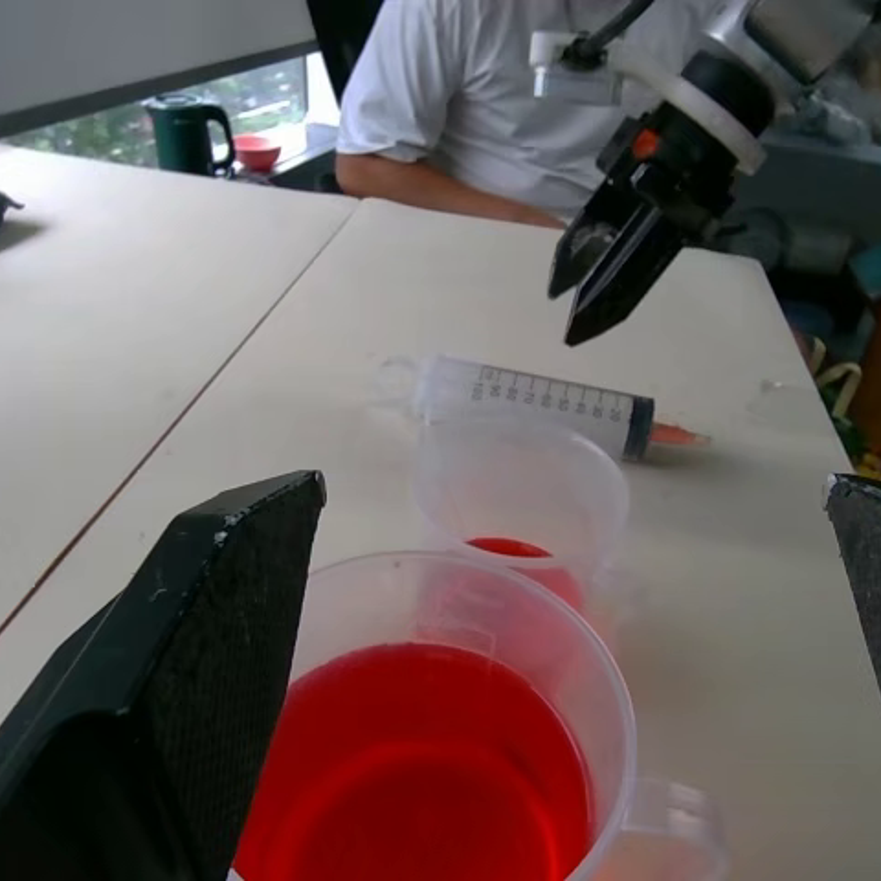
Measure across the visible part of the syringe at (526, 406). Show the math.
True size ≈ 17.5 cm
Opposite edges: (416, 385), (708, 442)
Size in the image = √((708 − 416)² + (442 − 385)²) = 298 px
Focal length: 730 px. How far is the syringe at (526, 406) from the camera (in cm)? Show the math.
Depth = focal length × true size / size in the image = 730 × 17.5 / 298 = 42.9 cm
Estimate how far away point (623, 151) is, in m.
0.333
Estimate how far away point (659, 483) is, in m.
0.392
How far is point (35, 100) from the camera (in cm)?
94.8
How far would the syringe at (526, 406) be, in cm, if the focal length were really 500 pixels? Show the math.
Depth = focal length × true size / size in the image = 500 × 17.5 / 298 = 29.4 cm
